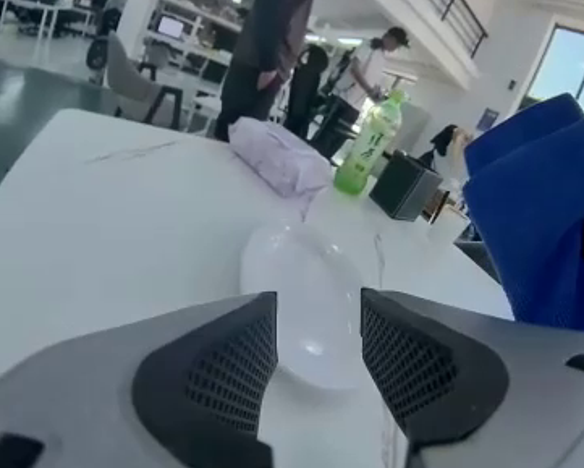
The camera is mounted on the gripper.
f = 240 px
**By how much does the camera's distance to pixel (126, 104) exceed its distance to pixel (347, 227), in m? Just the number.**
0.604

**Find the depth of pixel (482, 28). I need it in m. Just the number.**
2.778

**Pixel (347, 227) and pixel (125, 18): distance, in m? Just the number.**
2.896

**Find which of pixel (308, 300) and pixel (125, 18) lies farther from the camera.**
pixel (125, 18)

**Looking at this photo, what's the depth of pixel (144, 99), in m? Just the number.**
0.932

